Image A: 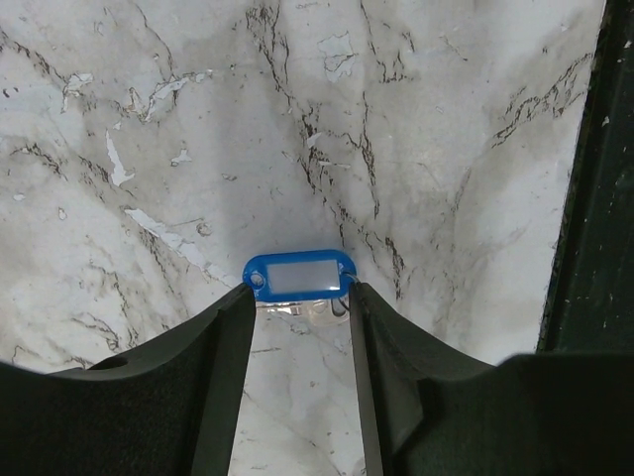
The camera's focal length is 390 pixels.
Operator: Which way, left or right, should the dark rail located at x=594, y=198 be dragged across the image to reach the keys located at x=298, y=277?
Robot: left
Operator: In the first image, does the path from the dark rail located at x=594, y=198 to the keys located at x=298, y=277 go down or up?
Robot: down
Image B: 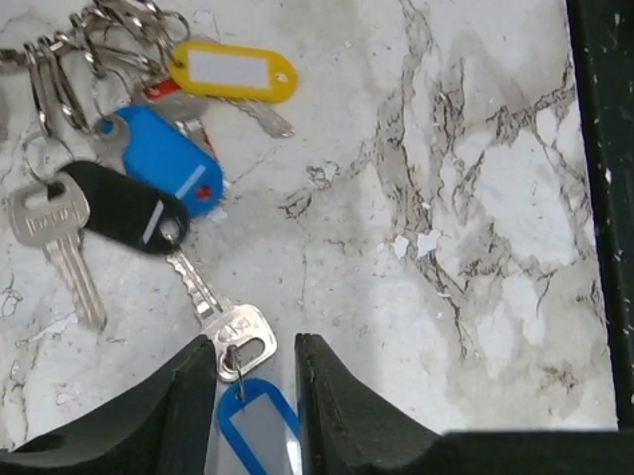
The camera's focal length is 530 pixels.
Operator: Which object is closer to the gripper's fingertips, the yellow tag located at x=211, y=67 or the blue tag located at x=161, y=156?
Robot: blue tag
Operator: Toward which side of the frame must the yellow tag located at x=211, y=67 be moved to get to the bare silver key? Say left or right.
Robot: left
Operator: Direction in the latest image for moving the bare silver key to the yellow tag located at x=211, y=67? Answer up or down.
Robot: up
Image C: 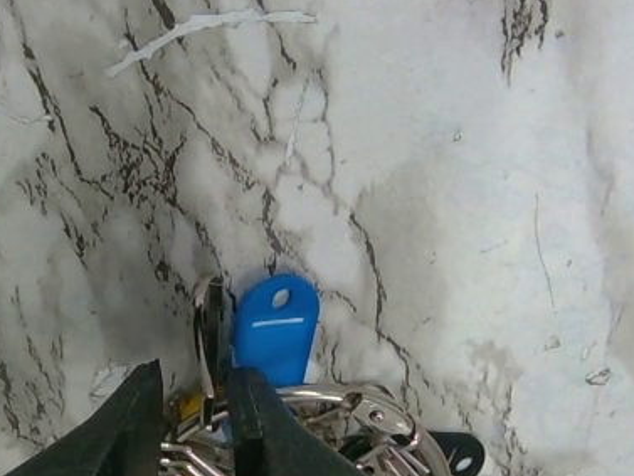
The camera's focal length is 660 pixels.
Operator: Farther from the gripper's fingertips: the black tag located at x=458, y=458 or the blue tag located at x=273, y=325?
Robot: black tag
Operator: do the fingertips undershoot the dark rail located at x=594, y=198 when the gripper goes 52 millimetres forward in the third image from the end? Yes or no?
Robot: no
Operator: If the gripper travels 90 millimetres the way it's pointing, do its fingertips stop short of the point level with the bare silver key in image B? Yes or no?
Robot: no
